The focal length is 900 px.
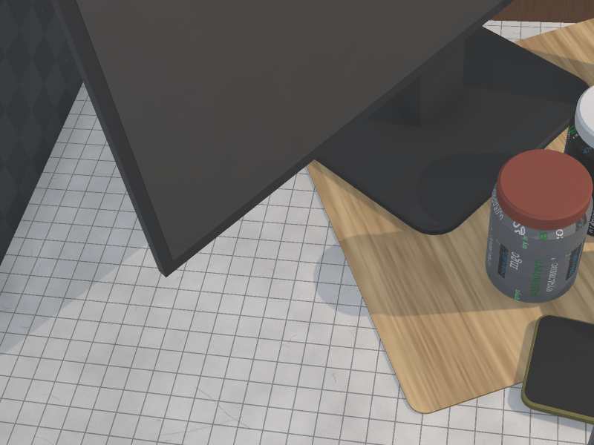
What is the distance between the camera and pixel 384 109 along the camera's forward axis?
0.803 meters

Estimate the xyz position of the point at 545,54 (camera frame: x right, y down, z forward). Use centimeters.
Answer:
(23.0, -15.6, 83.8)

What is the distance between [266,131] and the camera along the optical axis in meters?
0.613

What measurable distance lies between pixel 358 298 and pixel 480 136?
186 mm

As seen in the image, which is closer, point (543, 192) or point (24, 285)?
point (543, 192)

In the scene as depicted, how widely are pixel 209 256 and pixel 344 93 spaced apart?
183 millimetres

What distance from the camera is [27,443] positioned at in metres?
0.654

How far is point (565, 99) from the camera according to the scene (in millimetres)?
787

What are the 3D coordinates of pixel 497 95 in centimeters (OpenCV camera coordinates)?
(17.7, -11.2, 79.9)

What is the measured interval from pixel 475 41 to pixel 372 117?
0.133m

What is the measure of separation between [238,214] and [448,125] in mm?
235

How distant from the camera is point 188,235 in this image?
614 millimetres

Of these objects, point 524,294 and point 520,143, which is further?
point 520,143

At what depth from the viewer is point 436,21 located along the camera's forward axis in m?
0.690

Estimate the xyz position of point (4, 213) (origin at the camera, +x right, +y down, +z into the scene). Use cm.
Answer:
(-24.5, -0.7, 75.8)

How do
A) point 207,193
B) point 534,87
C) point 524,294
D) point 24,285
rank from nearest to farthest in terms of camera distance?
point 207,193
point 524,294
point 24,285
point 534,87

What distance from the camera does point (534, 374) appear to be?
24.92 inches

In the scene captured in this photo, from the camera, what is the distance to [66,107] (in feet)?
2.805

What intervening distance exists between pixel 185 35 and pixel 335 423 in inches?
11.53

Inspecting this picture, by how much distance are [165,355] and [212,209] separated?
0.136m

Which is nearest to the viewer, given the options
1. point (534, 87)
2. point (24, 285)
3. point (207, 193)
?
point (207, 193)

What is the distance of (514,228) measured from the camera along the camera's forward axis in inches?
24.22
